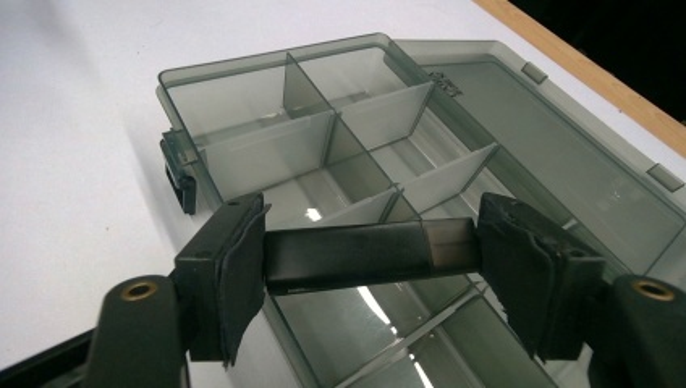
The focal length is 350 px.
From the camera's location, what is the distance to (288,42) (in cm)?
25.9

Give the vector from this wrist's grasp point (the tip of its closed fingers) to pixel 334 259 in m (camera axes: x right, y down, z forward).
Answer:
(-0.011, 0.009, -0.029)

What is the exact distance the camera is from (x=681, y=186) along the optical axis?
231mm

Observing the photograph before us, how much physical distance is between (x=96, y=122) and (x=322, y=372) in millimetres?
169

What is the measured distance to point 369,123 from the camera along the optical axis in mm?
185

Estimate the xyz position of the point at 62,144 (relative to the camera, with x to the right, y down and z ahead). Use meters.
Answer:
(-0.138, -0.024, 0.172)

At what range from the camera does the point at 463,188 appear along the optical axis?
7.65 inches

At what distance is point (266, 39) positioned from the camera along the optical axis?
25.5 centimetres

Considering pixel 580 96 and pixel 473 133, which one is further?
pixel 580 96

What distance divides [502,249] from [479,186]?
0.403 ft

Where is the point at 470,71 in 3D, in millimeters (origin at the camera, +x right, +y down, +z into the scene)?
(97, -93, 267)

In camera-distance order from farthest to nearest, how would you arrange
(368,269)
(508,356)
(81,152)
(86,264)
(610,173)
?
(610,173) > (81,152) > (86,264) > (508,356) > (368,269)

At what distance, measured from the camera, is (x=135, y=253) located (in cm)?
14.8

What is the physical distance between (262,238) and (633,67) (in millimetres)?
1987

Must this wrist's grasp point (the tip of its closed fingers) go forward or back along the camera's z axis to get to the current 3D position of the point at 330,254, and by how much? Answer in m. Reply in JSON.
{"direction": "back", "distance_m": 0.028}

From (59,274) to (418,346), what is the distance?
0.484ft

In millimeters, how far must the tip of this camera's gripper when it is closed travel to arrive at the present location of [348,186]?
65

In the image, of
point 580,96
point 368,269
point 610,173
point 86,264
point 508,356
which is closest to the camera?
point 368,269

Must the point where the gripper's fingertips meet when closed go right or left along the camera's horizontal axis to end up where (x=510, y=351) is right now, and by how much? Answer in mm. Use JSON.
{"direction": "right", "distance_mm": 45}

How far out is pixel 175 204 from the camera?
6.51 inches

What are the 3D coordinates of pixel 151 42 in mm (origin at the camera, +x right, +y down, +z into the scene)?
(-125, -99, 229)

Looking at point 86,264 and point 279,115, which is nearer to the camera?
point 86,264

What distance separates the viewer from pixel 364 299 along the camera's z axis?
15.5 centimetres

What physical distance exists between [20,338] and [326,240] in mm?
122

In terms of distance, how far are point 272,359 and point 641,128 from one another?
0.326 metres

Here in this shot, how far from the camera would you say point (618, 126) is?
10.81 inches

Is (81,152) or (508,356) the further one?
(81,152)
